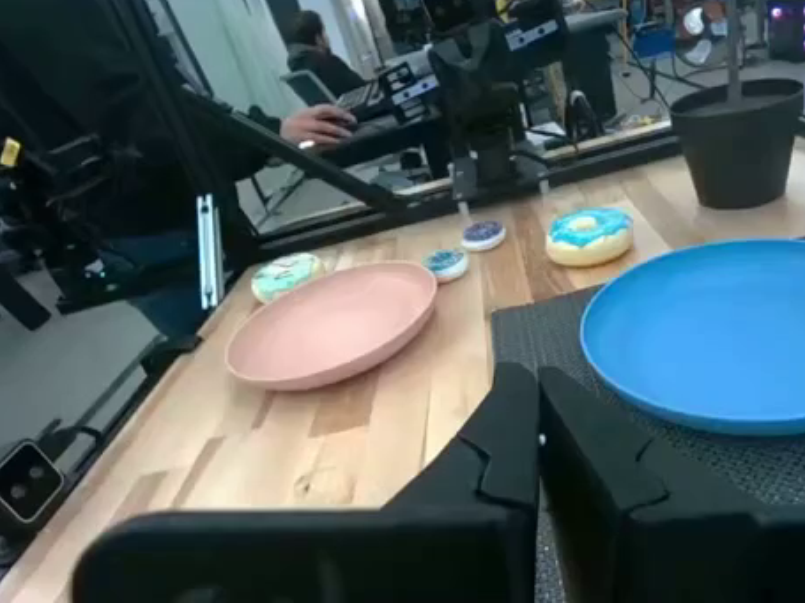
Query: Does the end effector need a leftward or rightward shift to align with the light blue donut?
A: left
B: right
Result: B
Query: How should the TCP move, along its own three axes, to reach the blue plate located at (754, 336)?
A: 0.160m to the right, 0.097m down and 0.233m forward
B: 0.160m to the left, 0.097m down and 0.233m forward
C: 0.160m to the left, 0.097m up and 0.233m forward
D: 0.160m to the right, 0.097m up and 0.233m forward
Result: A
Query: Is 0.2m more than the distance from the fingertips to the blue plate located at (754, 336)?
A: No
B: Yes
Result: A
